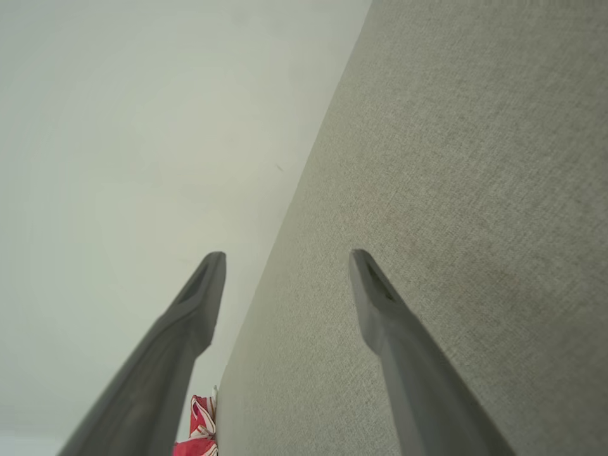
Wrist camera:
The range from the camera to the garment at pixel (x=199, y=434) is 561 millimetres.
Measured from the camera, the surface at (x=593, y=294) is 103 millimetres away.
The estimated distance from the garment at pixel (x=199, y=434) to the surface at (x=27, y=22) is 740 millimetres.
Depth comparison of the surface at (x=531, y=149) and the surface at (x=215, y=199): the farther is the surface at (x=215, y=199).
The distance between the lens and the surface at (x=606, y=429) is 90 millimetres.
The surface at (x=595, y=341) is at a depth of 99 millimetres.
The distance between the lens and the surface at (x=27, y=22) is 441 millimetres.
